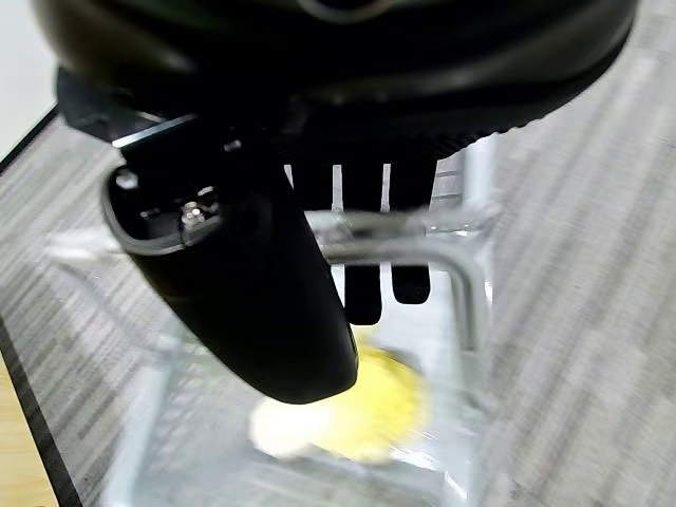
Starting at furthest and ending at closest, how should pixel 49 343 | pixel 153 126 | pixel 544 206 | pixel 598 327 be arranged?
pixel 49 343, pixel 544 206, pixel 598 327, pixel 153 126

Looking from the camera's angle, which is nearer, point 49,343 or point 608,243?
point 608,243

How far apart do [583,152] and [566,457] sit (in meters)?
0.59

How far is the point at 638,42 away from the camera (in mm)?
745

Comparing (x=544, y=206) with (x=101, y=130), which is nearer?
(x=101, y=130)

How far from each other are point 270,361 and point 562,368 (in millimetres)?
617

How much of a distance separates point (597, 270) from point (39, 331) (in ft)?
5.13

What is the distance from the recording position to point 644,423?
46.2 cm

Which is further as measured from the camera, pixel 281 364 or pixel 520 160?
pixel 520 160

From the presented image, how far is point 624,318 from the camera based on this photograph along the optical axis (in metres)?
0.53

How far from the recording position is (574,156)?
2.235ft

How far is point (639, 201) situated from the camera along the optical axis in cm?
59.9

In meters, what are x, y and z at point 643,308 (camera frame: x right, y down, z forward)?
(0.512, 0.074, 0.524)

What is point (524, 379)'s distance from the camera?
0.54 m

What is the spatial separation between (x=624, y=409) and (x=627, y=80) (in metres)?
0.72

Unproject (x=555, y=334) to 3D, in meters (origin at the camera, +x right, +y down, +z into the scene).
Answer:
(0.380, 0.121, 0.552)

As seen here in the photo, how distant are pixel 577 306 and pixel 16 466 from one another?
1.26 meters

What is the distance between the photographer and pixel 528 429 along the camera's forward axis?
507 millimetres

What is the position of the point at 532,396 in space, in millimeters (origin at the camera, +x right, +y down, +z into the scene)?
(324, 218, 524)

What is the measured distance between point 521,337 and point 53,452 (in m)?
1.14

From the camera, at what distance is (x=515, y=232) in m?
0.65

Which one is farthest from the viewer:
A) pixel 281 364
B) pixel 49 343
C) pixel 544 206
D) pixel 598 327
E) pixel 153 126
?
pixel 49 343

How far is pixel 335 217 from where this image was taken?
0.338 feet
